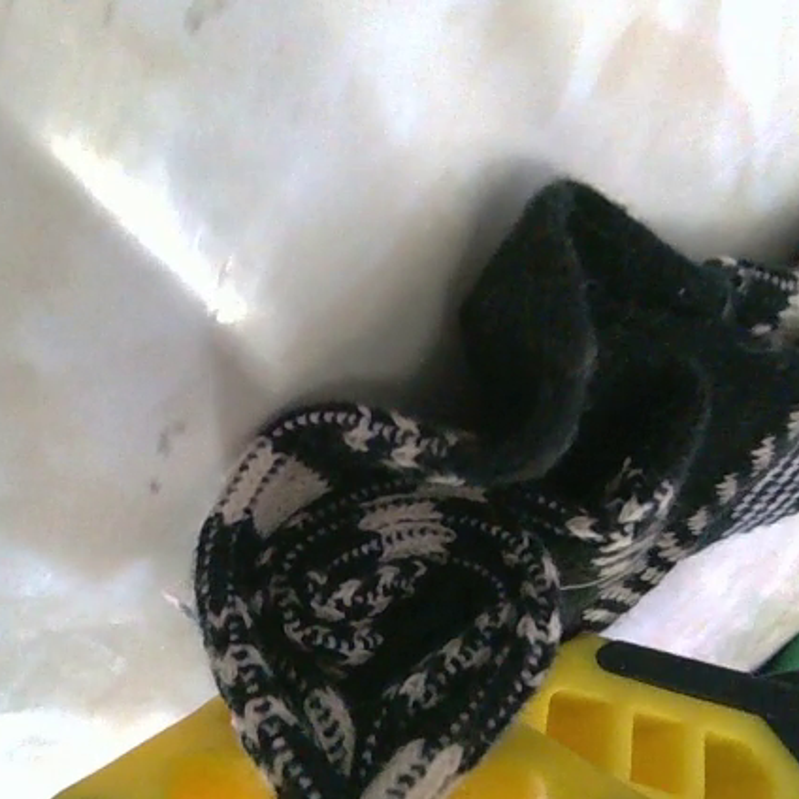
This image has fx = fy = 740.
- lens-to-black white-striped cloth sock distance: 8.1 centimeters
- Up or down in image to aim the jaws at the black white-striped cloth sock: up
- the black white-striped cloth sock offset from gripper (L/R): 0.5 centimeters to the right
